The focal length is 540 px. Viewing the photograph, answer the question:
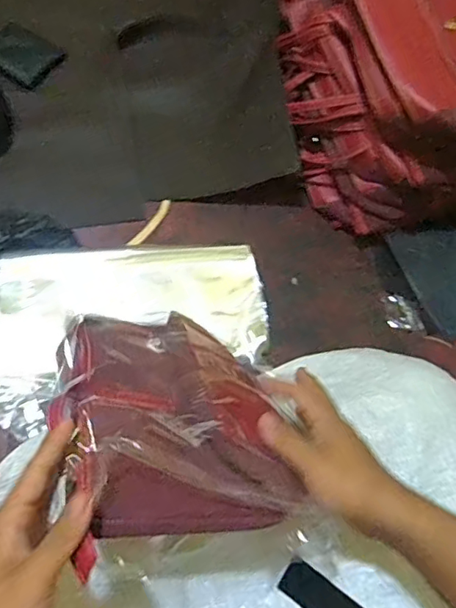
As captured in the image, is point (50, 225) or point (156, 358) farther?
point (50, 225)

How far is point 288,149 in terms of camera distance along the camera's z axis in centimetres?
87.4

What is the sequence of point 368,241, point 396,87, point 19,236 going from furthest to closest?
point 368,241
point 19,236
point 396,87

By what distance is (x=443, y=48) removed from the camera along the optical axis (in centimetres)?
72.9

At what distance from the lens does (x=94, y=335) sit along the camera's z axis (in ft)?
1.859

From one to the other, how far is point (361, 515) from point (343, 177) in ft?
1.880

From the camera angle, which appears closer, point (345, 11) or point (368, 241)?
point (345, 11)

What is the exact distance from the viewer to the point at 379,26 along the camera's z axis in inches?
27.87

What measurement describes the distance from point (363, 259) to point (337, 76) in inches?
11.32

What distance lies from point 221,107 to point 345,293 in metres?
0.390

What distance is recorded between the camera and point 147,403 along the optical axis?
1.531 feet

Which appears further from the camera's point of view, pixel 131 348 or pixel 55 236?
pixel 55 236

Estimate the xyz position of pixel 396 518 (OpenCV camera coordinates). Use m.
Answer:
(0.119, 0.149, 0.400)

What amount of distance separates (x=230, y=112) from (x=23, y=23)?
43.3cm

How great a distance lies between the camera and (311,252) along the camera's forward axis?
849 millimetres

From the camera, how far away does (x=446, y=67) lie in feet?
2.316

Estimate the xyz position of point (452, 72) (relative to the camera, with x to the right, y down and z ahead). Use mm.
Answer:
(306, -316, 713)

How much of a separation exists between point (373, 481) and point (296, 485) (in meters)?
0.056

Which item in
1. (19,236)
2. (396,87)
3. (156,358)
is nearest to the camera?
(156,358)

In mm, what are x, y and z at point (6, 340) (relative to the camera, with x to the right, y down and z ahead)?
(-290, 46, 705)

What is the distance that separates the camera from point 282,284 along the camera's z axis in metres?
0.831

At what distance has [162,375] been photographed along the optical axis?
0.526 metres

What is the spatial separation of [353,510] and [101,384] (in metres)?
0.227
